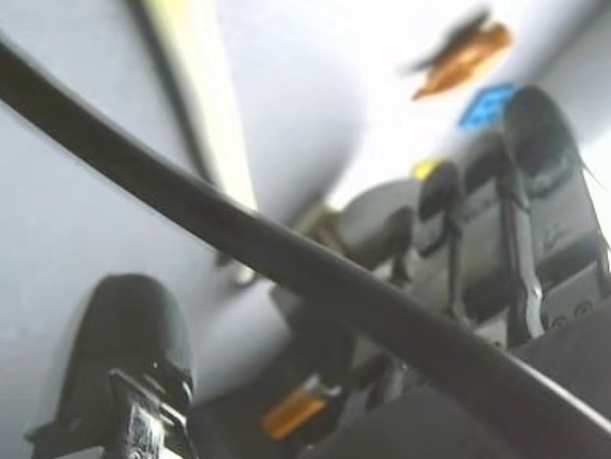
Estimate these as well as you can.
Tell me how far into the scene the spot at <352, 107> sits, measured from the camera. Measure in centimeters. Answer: Maybe 36.1 centimeters.
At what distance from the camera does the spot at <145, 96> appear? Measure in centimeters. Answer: 26.7 centimeters or so.
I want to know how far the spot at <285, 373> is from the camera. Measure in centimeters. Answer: It's roughly 94.0 centimeters from the lens.
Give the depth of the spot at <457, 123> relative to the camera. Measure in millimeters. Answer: Depth: 465 millimeters.
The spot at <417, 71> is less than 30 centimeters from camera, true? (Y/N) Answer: N
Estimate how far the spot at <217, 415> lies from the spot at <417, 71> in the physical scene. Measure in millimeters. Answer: They're about 699 millimeters apart.
